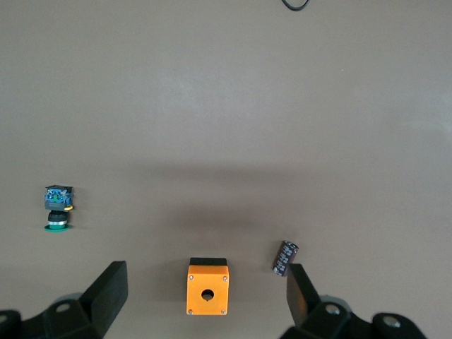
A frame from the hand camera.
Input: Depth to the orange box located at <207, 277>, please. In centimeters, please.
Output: about 47.1 centimeters
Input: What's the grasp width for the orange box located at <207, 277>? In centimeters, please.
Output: about 7.1 centimeters
